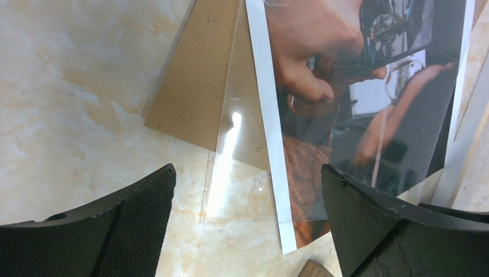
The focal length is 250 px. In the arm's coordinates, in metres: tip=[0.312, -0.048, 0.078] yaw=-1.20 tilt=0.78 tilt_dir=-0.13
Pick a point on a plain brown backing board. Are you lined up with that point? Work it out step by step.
Plain brown backing board: pixel (207, 72)
Spot straight below the gripper: (217, 149)
Error right in the picture ≈ -0.007 m
Error up in the picture ≈ 0.060 m
Picture right, in the arm's axes = (cos(yaw), sin(yaw)) = (cos(-1.20), sin(-1.20)) = (0.362, -0.932)
Picture up, in the arm's axes = (-sin(yaw), cos(yaw)) = (0.932, 0.362)
Move = error right × picture right + error up × picture up = -0.007 × (0.362, -0.932) + 0.060 × (0.932, 0.362) = (0.053, 0.028) m
New position = tip + move = (0.312, -0.048) + (0.053, 0.028) = (0.365, -0.020) m
Distance to move = √(0.053² + 0.028²) = 0.060 m
Lined up (within 0.02 m)? 0.060 ≥ 0.02, so no
